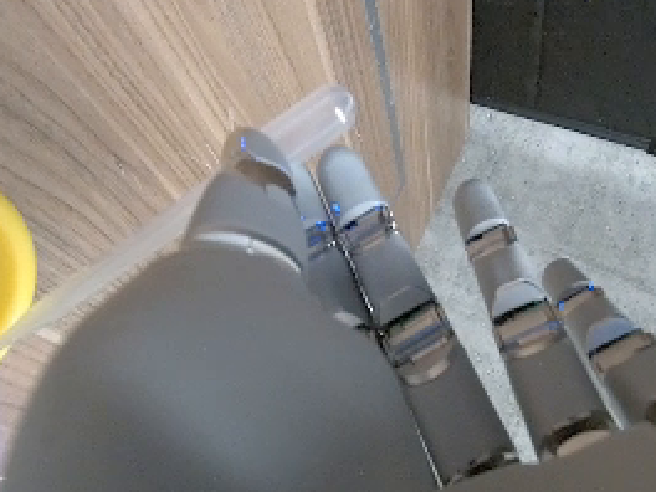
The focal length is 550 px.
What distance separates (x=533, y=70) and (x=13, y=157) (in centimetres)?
79.5

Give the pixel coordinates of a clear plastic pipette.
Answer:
[294,120]

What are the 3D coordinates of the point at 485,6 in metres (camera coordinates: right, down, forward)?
(0.238, -0.319, 0.832)

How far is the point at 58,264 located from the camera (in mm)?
316

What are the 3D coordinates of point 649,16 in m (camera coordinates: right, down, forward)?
(0.422, -0.274, 0.704)

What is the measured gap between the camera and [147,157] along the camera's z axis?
1.150 feet

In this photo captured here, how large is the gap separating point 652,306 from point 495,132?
39.8 cm

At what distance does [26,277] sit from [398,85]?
19.87 inches

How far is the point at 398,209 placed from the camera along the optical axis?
0.821 metres

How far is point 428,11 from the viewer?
671mm

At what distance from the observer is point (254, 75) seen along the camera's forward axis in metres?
0.419

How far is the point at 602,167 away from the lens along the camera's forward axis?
0.930 meters

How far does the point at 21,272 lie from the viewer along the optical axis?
0.240 metres

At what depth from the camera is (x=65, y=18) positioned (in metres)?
0.283
